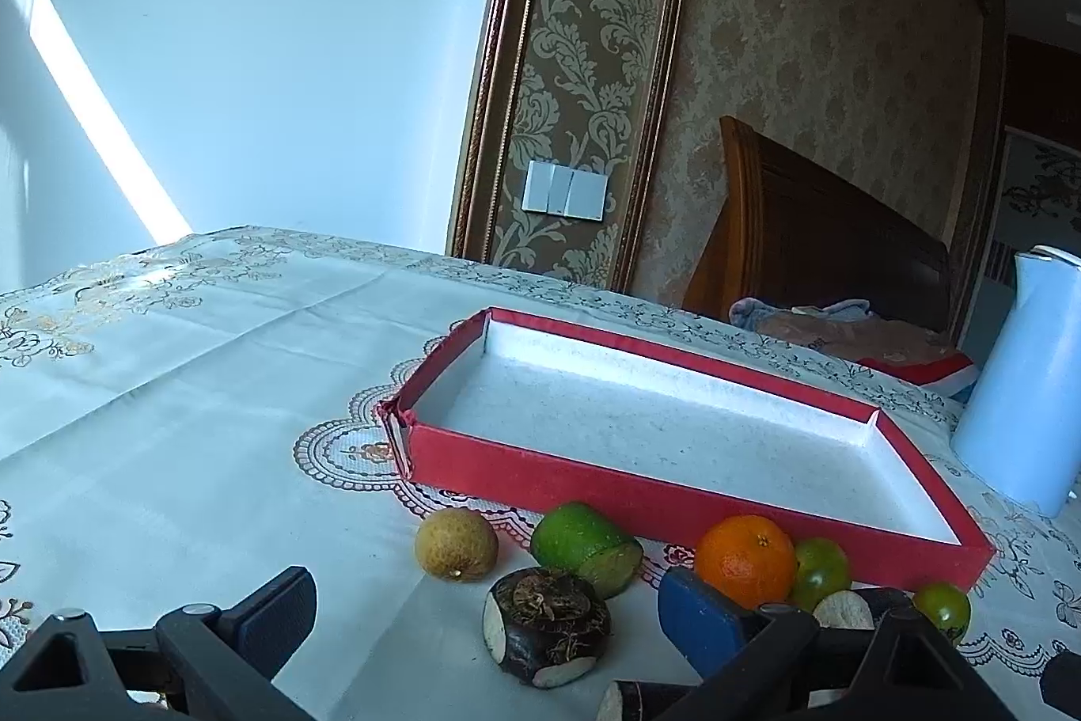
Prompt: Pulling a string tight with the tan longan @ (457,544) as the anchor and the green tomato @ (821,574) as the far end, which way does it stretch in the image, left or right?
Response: Right

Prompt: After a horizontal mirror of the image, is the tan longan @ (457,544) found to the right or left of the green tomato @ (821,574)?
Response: Right

